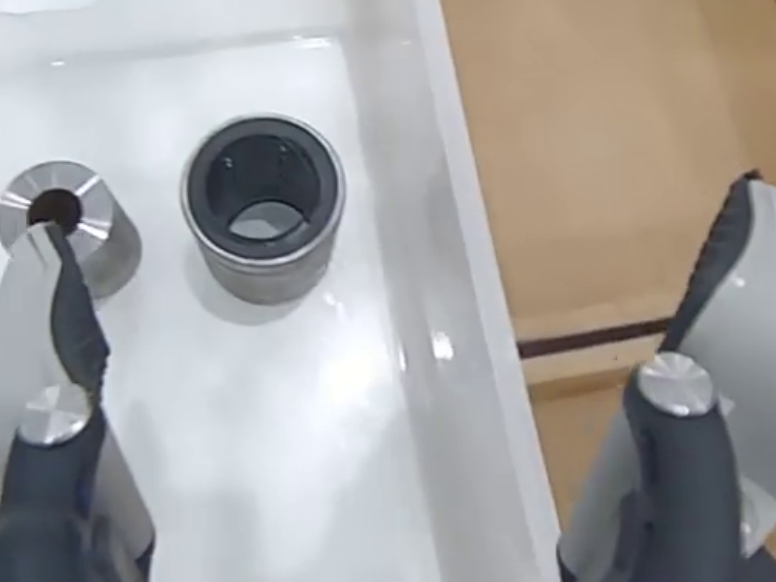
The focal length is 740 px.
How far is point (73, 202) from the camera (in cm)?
24.8
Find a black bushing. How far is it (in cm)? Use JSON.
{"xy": [262, 194], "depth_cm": 26.8}
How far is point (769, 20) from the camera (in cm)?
36.0
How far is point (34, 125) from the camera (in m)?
0.304
